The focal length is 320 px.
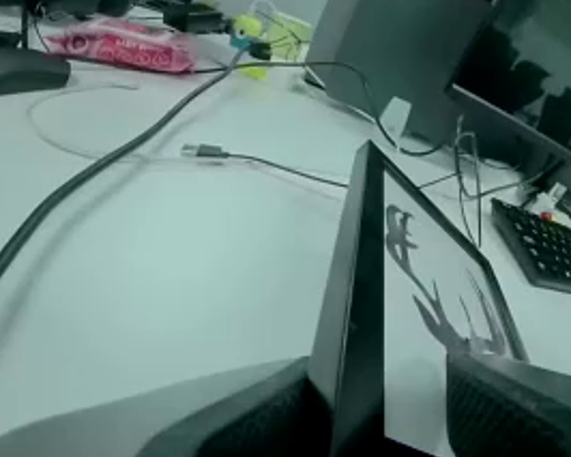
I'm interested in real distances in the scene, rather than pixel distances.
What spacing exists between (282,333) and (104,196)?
0.433 ft

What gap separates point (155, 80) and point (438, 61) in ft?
1.260

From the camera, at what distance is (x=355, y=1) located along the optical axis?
412 mm

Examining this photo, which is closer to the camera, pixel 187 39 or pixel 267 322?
pixel 267 322

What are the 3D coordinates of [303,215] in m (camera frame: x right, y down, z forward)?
(0.013, -0.009, 0.235)

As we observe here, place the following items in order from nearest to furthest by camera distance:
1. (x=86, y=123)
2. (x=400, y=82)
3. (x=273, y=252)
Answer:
(x=273, y=252) → (x=86, y=123) → (x=400, y=82)

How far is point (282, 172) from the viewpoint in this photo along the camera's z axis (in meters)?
0.275

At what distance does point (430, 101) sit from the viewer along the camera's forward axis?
444mm

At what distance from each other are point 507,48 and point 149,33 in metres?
0.423

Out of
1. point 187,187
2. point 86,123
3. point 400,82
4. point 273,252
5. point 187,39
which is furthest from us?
point 400,82

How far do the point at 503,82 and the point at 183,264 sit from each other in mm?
372

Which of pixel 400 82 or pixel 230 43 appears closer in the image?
pixel 400 82

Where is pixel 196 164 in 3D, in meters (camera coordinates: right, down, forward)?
(-0.068, -0.047, 0.247)

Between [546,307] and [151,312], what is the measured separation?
0.296 m

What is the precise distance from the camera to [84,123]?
24.4 centimetres

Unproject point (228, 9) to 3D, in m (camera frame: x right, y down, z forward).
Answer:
(-0.563, -1.812, 2.453)

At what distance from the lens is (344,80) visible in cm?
45.0

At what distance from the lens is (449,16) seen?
1.182 ft

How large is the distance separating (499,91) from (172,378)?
40.2 centimetres

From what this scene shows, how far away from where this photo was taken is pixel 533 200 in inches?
15.94

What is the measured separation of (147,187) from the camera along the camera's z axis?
21.0 centimetres

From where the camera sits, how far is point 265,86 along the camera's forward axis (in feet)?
1.508

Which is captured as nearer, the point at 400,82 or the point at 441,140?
the point at 400,82
